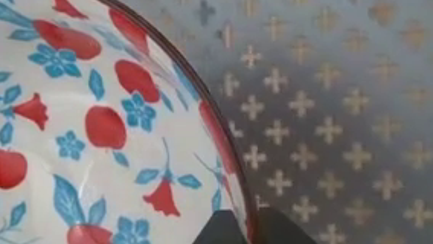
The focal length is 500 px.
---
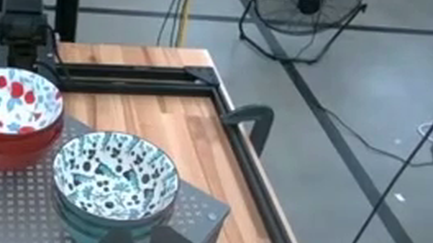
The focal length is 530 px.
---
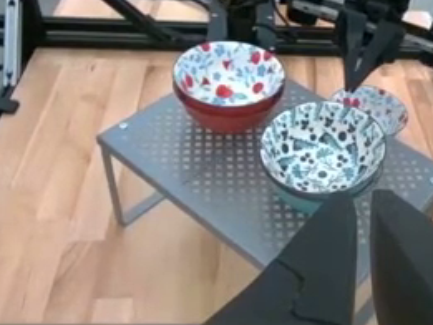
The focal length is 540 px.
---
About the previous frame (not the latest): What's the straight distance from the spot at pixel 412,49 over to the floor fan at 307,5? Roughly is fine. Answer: ~883 millimeters
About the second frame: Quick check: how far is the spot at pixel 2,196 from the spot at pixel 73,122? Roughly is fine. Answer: ~158 millimeters
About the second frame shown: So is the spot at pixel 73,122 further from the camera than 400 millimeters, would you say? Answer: yes
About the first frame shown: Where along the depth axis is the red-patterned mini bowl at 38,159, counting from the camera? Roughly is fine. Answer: ~151 millimeters
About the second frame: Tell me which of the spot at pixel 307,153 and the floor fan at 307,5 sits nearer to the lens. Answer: the spot at pixel 307,153
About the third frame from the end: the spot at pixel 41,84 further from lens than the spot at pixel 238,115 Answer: no
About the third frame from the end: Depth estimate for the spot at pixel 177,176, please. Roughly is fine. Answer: ~130 millimeters
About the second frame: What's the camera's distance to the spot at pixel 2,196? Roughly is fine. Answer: ~529 millimeters
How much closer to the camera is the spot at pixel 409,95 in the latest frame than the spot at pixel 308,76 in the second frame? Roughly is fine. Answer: 2096 millimeters
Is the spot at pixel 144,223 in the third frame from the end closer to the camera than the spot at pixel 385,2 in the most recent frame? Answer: yes
